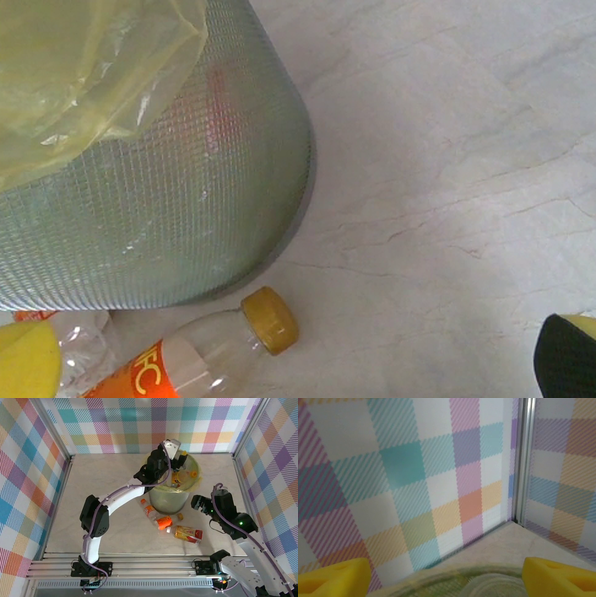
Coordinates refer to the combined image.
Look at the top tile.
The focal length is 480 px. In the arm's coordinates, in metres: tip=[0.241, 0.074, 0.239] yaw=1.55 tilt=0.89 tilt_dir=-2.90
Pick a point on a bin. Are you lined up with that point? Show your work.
Bin: pixel (150, 209)
Going straight down, the gripper lands at: (414, 353)
Gap right in the image: about -0.082 m
Gap up in the image: about 0.053 m
Image right, in the arm's axes = (cos(yaw), sin(yaw)) = (cos(1.55), sin(1.55)) = (0.021, 1.000)
Image up, in the arm's axes = (-sin(yaw), cos(yaw)) = (-1.000, 0.021)
Move = gap right * image right + gap up * image up = -0.082 * (0.021, 1.000) + 0.053 * (-1.000, 0.021) = (-0.055, -0.081) m
Goal = tip + move = (0.241, 0.074) + (-0.055, -0.081) = (0.186, -0.007) m
Length of the move = sqrt((-0.055)^2 + (-0.081)^2) = 0.098 m
Lined up (within 0.02 m)? 0.098 >= 0.02, so no
